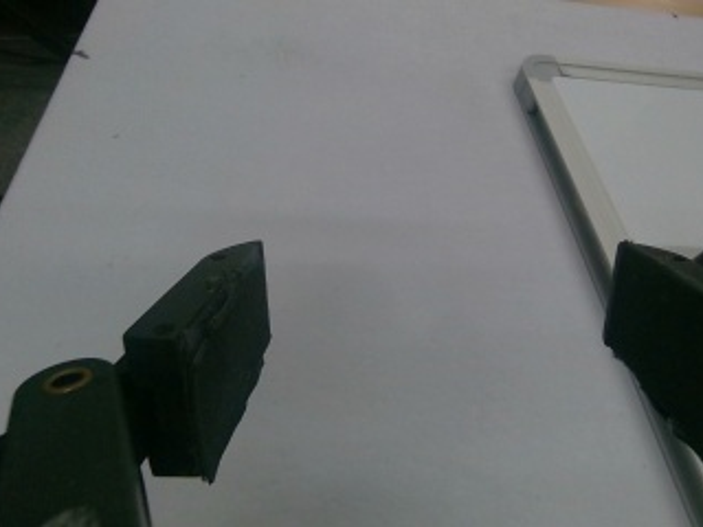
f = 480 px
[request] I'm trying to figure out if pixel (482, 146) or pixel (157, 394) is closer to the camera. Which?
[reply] pixel (157, 394)
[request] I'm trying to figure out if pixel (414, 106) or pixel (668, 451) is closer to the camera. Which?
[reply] pixel (668, 451)
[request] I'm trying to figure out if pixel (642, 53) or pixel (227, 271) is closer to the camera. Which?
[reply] pixel (227, 271)
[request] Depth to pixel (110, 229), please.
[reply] about 18.8 centimetres
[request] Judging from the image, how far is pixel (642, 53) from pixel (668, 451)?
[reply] about 28.4 centimetres
